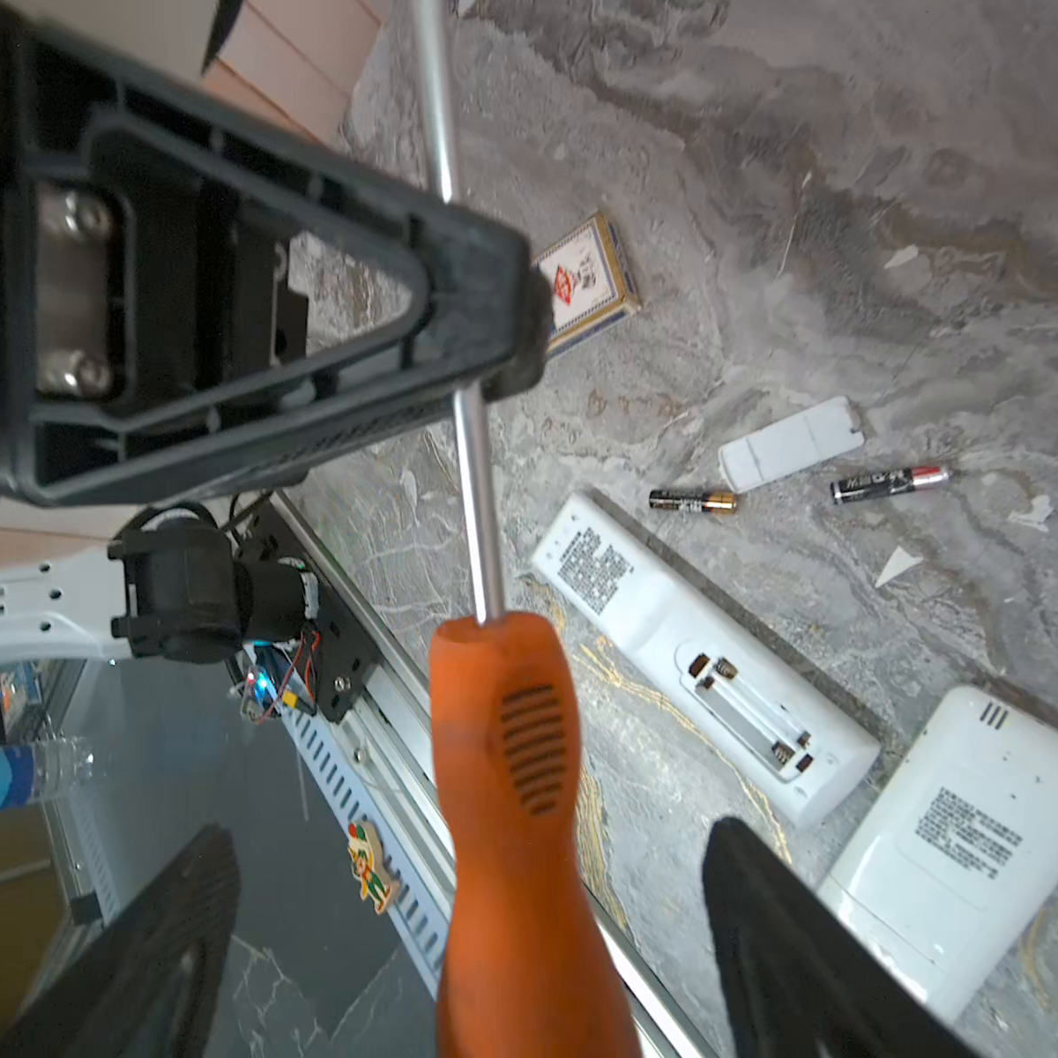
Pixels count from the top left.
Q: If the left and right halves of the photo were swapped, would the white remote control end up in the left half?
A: yes
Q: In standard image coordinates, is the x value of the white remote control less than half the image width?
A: no
